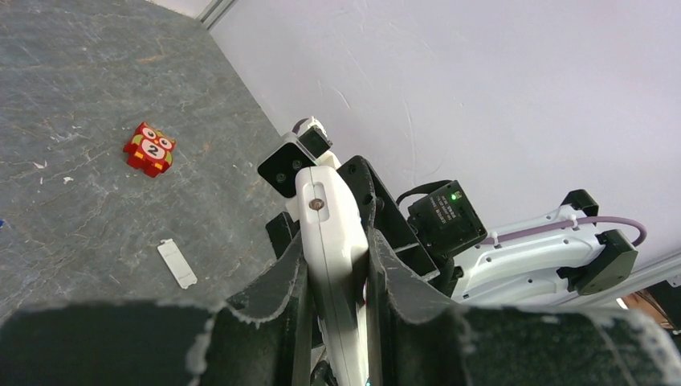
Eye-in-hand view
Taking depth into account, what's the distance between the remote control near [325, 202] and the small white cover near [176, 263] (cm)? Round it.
Somewhere around 35 centimetres.
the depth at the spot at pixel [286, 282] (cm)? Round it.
I'd say 9 centimetres.
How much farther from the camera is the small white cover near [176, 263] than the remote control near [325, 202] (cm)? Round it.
The small white cover near [176, 263] is farther by 28 centimetres.
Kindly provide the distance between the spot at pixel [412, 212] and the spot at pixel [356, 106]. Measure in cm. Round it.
It's about 52 centimetres.
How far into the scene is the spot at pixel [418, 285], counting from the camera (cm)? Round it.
The depth is 9 centimetres.
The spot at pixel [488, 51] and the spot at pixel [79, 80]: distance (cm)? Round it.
They're about 69 centimetres apart.
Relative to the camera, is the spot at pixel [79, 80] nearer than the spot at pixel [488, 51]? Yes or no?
yes
